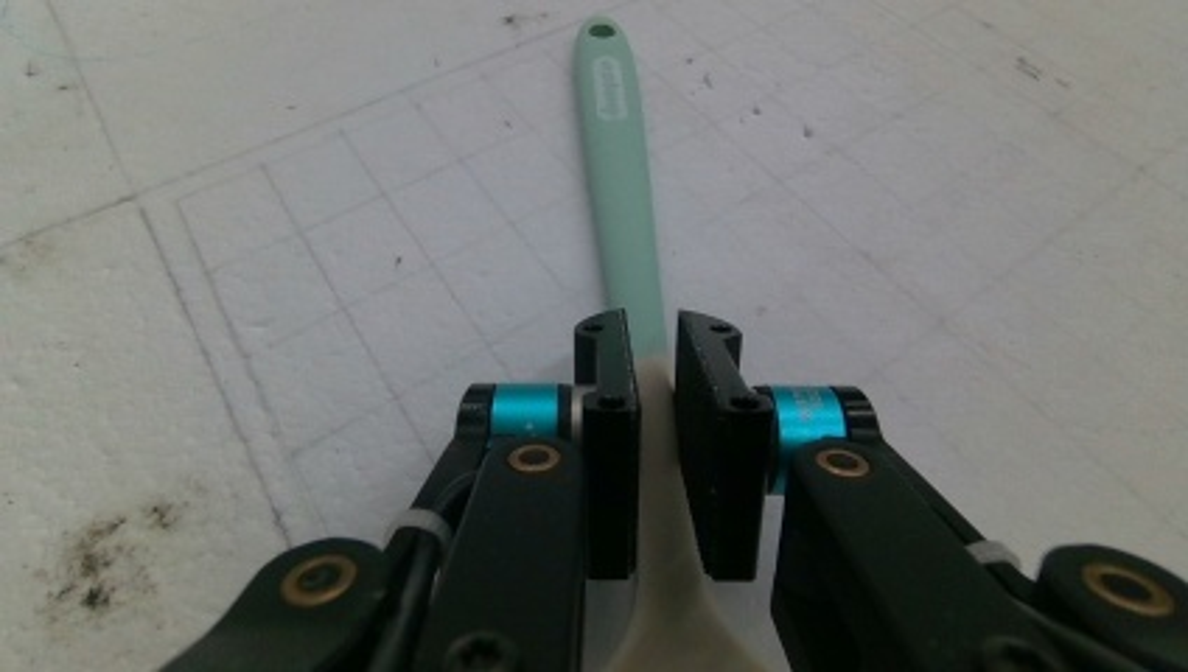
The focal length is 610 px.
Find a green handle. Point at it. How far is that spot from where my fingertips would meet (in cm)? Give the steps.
Where the fingertips would meet: at (646, 376), depth ≈ 11.4 cm
Green handle: at (617, 175), depth ≈ 14.0 cm
Ahead = object depth - fingertip depth = 14.0 - 11.4 = 2.6 cm
Right of the fingertips ≈ -0.4 cm
Down from the fingertips ≈ -4.5 cm
Straight-line distance = √(ahead² + right² + down²) = √(2.6² + (-0.4)² + (-4.5)²) = 5.2 cm
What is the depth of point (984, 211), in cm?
14.1
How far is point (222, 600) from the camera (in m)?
0.09
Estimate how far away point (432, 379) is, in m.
0.12
